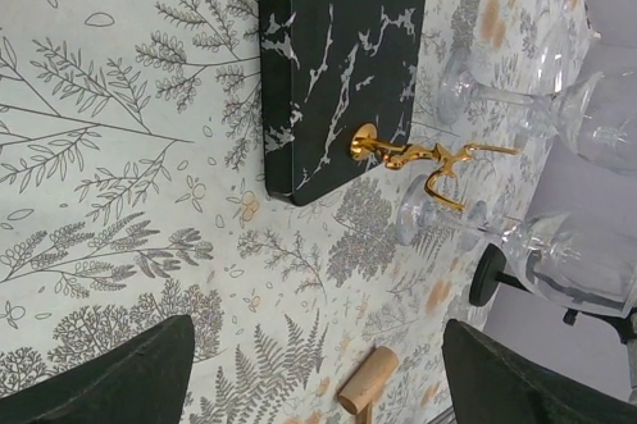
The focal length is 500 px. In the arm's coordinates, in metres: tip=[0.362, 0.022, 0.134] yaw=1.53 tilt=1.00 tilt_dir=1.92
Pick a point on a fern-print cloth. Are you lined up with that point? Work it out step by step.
Fern-print cloth: at (98, 206)
Where the gripper would land if lowered vertically: (88, 228)
Error right in the picture ≈ 0.007 m
Error up in the picture ≈ 0.007 m
Picture right, in the arm's axes = (cos(yaw), sin(yaw)) = (cos(1.53), sin(1.53)) = (0.041, 0.999)
Picture up, in the arm's axes = (-sin(yaw), cos(yaw)) = (-0.999, 0.041)
Move = error right · picture right + error up · picture up = 0.007 · (0.041, 0.999) + 0.007 · (-0.999, 0.041) = (-0.007, 0.007) m
Goal = tip + move = (0.362, 0.022) + (-0.007, 0.007) = (0.355, 0.029) m
Distance to move = √((-0.007)² + 0.007²) = 0.010 m
Lined up (within 0.02 m)? 0.010 < 0.02, so yes
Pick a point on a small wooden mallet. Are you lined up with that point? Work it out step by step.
Small wooden mallet: at (360, 392)
Where the gripper would land if lowered vertically: (88, 228)
Error right in the picture ≈ 0.206 m
Error up in the picture ≈ -0.255 m
Picture right, in the arm's axes = (cos(yaw), sin(yaw)) = (cos(1.53), sin(1.53)) = (0.041, 0.999)
Picture up, in the arm's axes = (-sin(yaw), cos(yaw)) = (-0.999, 0.041)
Move = error right · picture right + error up · picture up = 0.206 · (0.041, 0.999) + (-0.255) · (-0.999, 0.041) = (0.263, 0.195) m
Goal = tip + move = (0.362, 0.022) + (0.263, 0.195) = (0.625, 0.217) m
Distance to move = √(0.263² + 0.195²) = 0.327 m
Lined up (within 0.02 m)? 0.327 ≥ 0.02, so no
